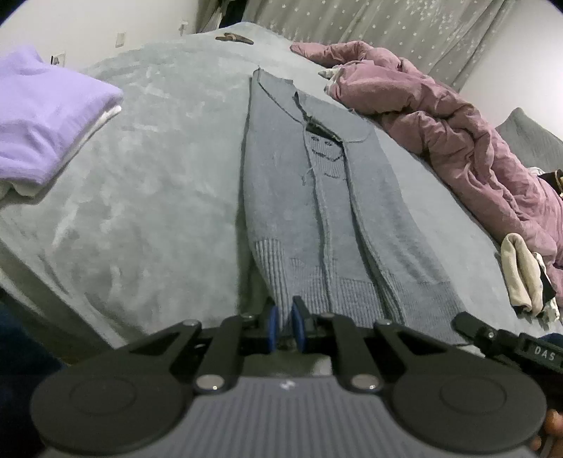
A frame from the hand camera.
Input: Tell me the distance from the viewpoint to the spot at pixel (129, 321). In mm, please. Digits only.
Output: 141
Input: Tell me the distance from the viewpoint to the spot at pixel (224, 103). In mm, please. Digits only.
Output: 357
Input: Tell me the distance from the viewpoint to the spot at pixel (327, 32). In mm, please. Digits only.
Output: 1847
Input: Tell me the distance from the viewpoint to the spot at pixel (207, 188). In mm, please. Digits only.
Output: 218
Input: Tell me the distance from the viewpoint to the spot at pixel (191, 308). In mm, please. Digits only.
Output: 159
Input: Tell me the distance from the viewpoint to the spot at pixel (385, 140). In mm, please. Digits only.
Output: 575
